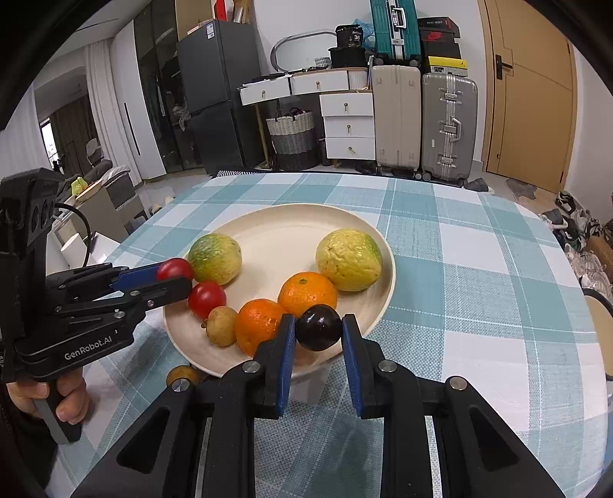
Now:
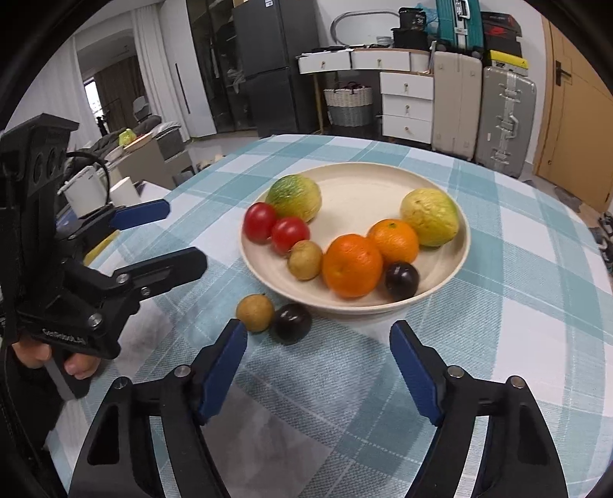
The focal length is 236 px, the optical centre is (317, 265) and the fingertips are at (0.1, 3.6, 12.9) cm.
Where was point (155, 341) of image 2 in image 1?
[112, 407]
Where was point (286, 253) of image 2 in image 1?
[203, 322]
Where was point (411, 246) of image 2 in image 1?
[327, 299]
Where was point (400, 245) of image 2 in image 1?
[311, 302]
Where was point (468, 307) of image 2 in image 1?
[402, 351]
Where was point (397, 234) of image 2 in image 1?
[308, 290]
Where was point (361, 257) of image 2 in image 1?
[265, 326]
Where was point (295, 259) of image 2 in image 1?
[210, 328]
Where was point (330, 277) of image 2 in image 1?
[243, 346]
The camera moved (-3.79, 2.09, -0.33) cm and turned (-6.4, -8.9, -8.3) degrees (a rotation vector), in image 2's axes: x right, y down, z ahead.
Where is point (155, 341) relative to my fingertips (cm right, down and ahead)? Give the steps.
Same point in image 1: (112, 407)
Lens distortion: too large to triangulate
Depth: about 15.4 cm
Right of the camera: about -13.5 cm
Down from the camera: about 6.3 cm
From the fingertips = (right, down, depth) - fingertips = (-13.5, 6.3, 15.4) - (0.1, 3.6, 12.9) = (-13.6, 2.7, 2.5) cm
Between the fingers? no
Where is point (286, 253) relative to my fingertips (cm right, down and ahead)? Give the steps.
Same point in image 1: (203, 322)
Lens distortion: too large to triangulate
Depth: about 18.8 cm
Right of the camera = (x - centre x) * depth / focal length = (286 - 317) * 18.8 / 236 = -2.5 cm
Down from the camera = (y - centre y) * depth / focal length = (253 - 265) * 18.8 / 236 = -1.0 cm
From the fingertips = (right, down, depth) - fingertips = (-2.5, -1.0, 18.8) - (0.1, 3.6, 12.9) = (-2.6, -4.6, 5.9) cm
Between the fingers? no
